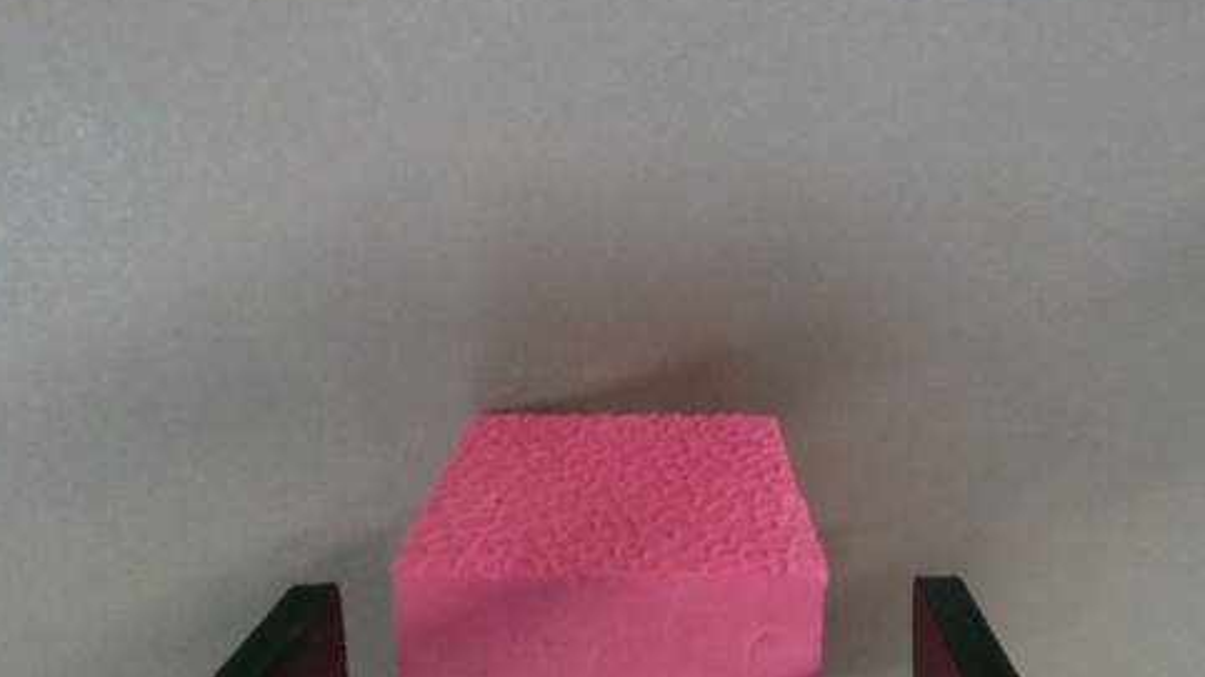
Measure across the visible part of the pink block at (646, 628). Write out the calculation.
Physical size ≈ 5.6 cm
Edge pixels: (398, 628), (821, 628)
Size in the image = 821 − 398 = 423 px
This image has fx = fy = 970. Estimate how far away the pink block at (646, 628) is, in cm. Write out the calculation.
Depth = focal length × physical size ÷ size in the image = 970 × 5.6 ÷ 423 = 12.8 cm
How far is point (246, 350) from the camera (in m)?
0.183
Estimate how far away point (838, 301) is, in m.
0.183
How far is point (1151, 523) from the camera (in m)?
0.193
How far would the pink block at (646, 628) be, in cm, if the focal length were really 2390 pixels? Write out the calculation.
Depth = focal length × physical size ÷ size in the image = 2390 × 5.6 ÷ 423 = 31.6 cm
